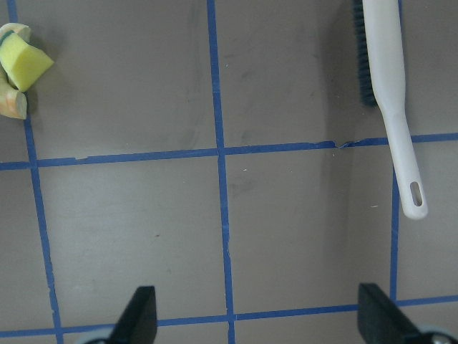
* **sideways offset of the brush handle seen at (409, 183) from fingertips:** 18.8 centimeters to the right
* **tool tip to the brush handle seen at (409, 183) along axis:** 21.3 centimeters
